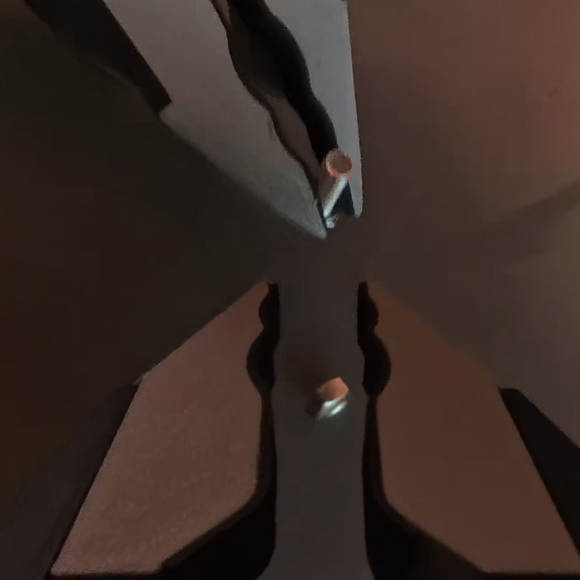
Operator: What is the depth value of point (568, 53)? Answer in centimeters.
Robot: 23.1 cm
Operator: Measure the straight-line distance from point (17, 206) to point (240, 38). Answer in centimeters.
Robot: 10.9 cm
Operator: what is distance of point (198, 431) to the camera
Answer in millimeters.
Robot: 84 mm
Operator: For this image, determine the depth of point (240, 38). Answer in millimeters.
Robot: 187 mm
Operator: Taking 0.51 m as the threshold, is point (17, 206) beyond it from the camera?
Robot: Nope
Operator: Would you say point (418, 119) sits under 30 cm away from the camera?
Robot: Yep
